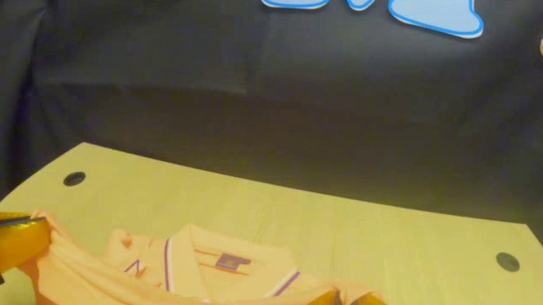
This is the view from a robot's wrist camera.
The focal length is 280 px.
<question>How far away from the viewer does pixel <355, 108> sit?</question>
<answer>40.7 centimetres or so.</answer>
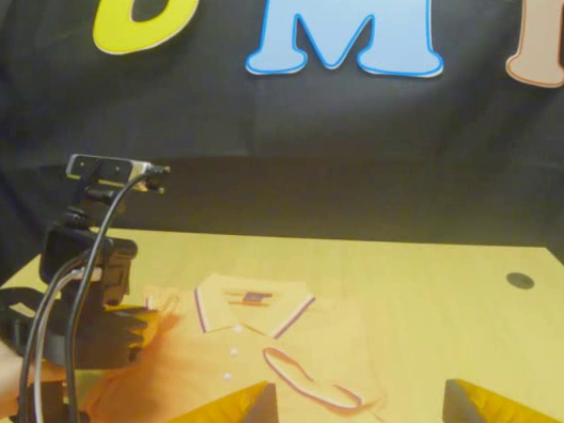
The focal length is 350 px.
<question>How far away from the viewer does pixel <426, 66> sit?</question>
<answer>51.1 centimetres or so.</answer>
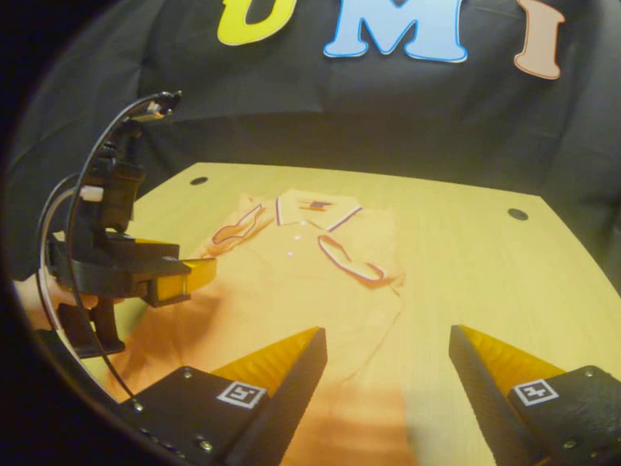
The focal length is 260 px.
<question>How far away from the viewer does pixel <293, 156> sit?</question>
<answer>70.7 centimetres or so.</answer>
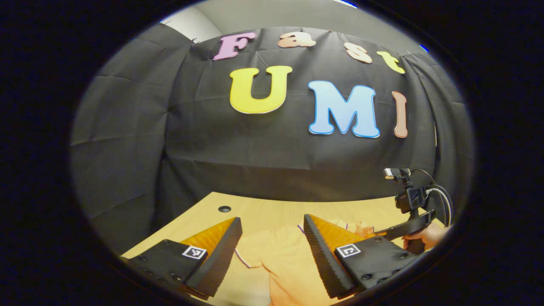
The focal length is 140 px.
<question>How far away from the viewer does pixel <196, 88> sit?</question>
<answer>67.9 centimetres or so.</answer>
